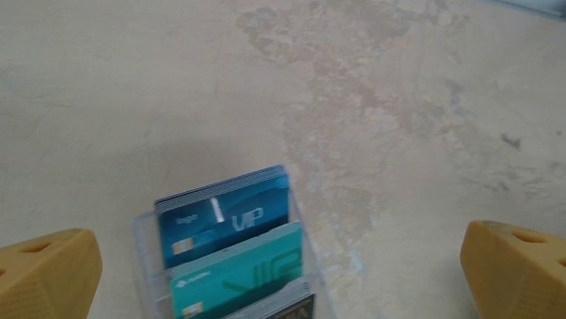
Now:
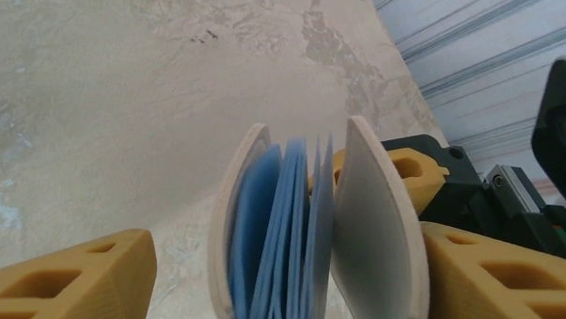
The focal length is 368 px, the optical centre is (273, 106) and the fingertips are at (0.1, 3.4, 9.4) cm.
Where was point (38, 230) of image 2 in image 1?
[371, 284]
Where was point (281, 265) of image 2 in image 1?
out of view
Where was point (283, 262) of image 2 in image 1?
out of view
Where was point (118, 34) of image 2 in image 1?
[435, 167]
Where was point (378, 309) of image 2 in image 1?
out of view
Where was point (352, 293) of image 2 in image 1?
out of view
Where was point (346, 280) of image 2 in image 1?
out of view
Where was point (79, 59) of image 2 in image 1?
[409, 178]
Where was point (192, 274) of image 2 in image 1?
out of view
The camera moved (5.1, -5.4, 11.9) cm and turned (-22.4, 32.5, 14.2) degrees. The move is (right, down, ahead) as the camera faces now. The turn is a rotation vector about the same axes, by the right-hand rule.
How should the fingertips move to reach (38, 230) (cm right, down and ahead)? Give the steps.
Same point in image 1: (371, 284)
Lens distortion: small
Without the rotation = (371, 284) rotated by (22.4, -32.5, -14.2) degrees = (177, 125)
Parallax in x = 177 − 38 = 139 px
Pixels from centre = 177 − 273 = -96 px
Depth = (focal length × move right − pixels from centre × move ahead) ÷ parallax = (368 × 5.1 − (-96) × 11.9) ÷ 139 = (1876.8 − (-1142.4)) ÷ 139 = 3019.2 ÷ 139 = 21.7 cm
Right of the camera ≈ -14.1 cm
Down from the camera ≈ 7.4 cm
From the fingertips = (right, down, depth) − fingertips = (-14.1, 7.4, 21.7) − (0.1, 3.4, 9.4) = (-14.2, 4.0, 12.3) cm
Between the fingers? no
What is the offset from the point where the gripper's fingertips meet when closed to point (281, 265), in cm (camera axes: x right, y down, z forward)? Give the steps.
Same point in image 1: out of view, so can't triangulate
Estimated depth ≈ 8.1 cm
Right of the camera = (x − centre x) × depth ÷ focal length = (281 − 273) × 8.1 ÷ 368 = 0.2 cm
Down from the camera = (y − centre y) × depth ÷ focal length = (265 − 106) × 8.1 ÷ 368 = 3.5 cm
From the fingertips = (right, down, depth) − fingertips = (0.2, 3.5, 8.1) − (0.1, 3.4, 9.4) = (0.1, 0.1, -1.3) cm
Between the fingers? yes
